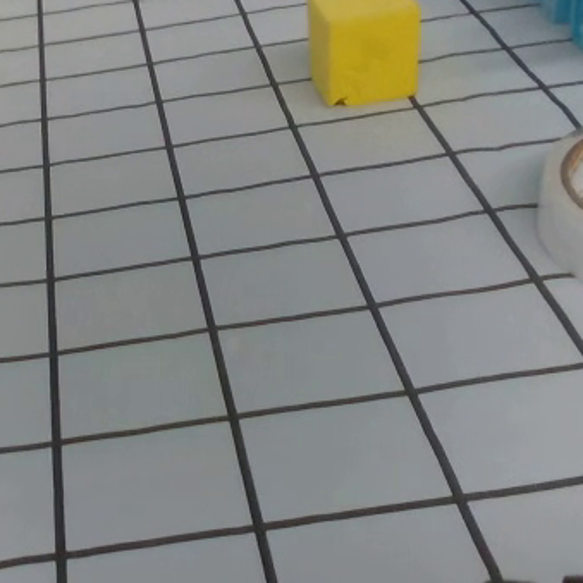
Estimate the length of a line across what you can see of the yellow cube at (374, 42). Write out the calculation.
True span ≈ 4.7 cm
Opposite edges: (310, 42), (418, 42)
Span in the image = 418 − 310 = 108 px
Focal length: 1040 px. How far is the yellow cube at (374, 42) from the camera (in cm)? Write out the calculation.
Depth = focal length × true span / span in the image = 1040 × 4.7 / 108 = 45.3 cm
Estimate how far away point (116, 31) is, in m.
0.561
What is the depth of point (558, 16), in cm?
48.4
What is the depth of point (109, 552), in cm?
27.2
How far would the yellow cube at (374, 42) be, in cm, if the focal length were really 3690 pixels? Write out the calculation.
Depth = focal length × true span / span in the image = 3690 × 4.7 / 108 = 160.6 cm
